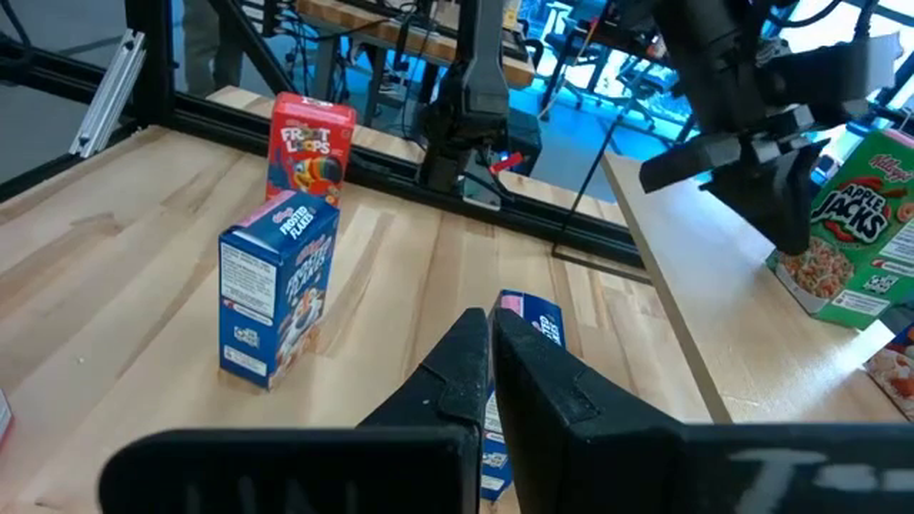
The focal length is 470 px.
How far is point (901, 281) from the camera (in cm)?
30.7
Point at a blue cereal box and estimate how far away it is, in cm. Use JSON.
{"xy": [277, 244], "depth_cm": 26.5}
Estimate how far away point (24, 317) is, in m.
0.316
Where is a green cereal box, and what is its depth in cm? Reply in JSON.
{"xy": [849, 277], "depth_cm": 31.4}
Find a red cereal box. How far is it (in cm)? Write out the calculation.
Location: (312, 126)
Opposite edges: (270, 144), (348, 157)
Size in the image = √((348 - 270)² + (157 - 144)²) = 79 px
Real size ≈ 7.3 cm
Distance from the camera = focal length · real size / size in the image = 470 · 7.3 / 79 = 43.4 cm
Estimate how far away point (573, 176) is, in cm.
287.2
